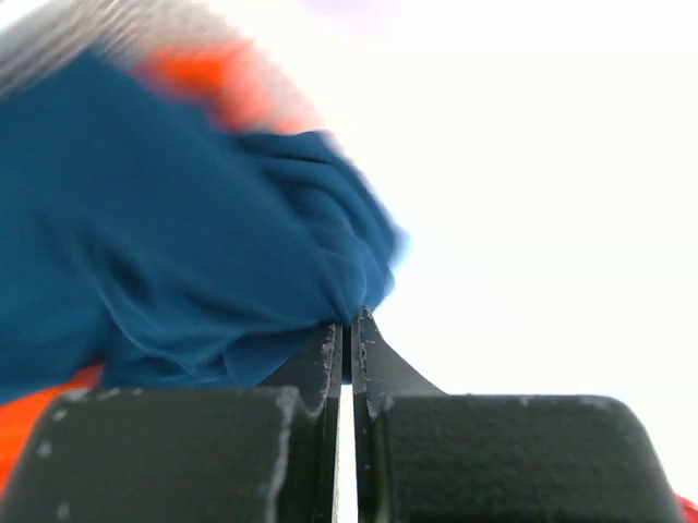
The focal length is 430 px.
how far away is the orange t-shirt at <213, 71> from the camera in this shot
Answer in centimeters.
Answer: roughly 27.1 centimeters
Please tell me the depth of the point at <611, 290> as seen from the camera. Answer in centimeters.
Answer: roughly 40.3 centimeters
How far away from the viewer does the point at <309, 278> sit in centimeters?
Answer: roughly 14.1 centimeters
